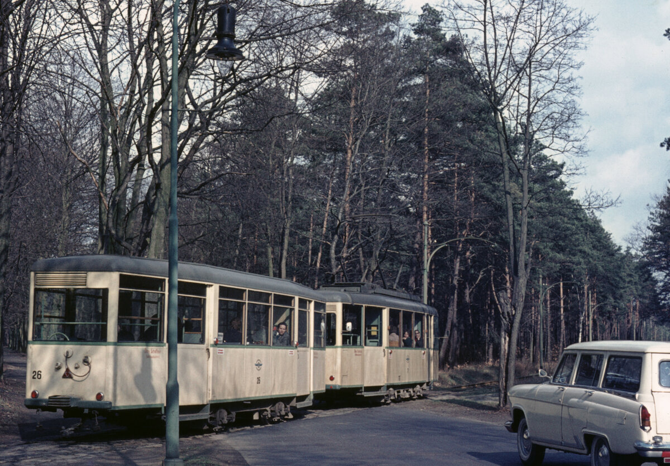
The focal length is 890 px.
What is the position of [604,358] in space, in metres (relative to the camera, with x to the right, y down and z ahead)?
(3.42, 1.59, 11.23)

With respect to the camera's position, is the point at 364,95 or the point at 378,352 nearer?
the point at 378,352

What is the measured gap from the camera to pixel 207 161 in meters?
24.7

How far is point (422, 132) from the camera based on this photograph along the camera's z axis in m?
43.9

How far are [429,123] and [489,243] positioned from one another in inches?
501

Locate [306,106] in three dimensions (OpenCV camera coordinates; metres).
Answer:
(-0.80, -3.61, 25.30)

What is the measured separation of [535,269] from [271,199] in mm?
29858

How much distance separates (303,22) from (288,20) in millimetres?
331

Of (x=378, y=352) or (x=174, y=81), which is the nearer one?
(x=174, y=81)

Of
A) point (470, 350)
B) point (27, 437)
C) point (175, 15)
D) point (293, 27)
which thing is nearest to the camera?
point (175, 15)

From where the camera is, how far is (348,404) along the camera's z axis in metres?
27.3

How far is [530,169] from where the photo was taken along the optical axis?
34.2m

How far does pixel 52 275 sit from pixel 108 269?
101 centimetres

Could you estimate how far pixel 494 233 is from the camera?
177 ft

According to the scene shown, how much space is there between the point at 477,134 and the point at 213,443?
37693 millimetres

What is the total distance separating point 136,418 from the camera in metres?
15.4

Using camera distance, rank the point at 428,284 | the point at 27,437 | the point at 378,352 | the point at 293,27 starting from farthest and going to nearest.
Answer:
the point at 428,284 > the point at 378,352 > the point at 293,27 > the point at 27,437

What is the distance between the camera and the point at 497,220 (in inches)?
2083

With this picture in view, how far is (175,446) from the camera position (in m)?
11.6

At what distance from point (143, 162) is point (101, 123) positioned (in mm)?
1445

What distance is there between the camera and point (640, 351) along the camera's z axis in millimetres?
10523

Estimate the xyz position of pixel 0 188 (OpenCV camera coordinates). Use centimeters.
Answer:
(-814, -109, 2155)

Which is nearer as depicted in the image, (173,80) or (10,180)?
(173,80)
